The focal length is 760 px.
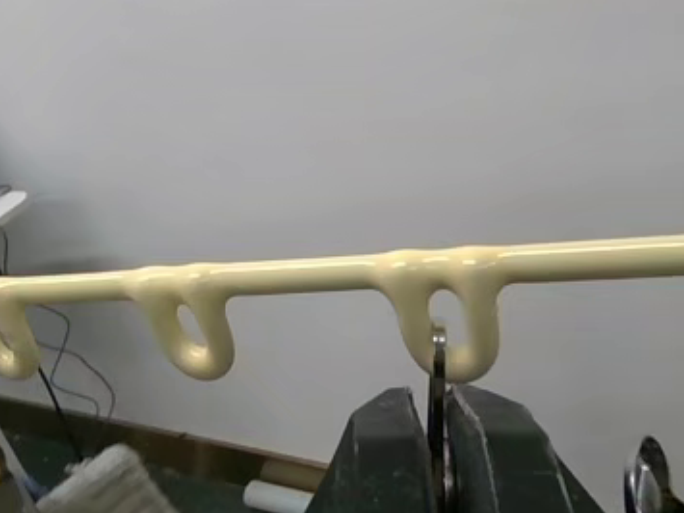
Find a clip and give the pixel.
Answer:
(436, 375)

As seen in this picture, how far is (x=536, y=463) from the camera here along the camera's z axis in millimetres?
75

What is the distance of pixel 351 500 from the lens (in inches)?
2.79

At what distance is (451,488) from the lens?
0.09m

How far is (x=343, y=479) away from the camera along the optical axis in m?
0.07
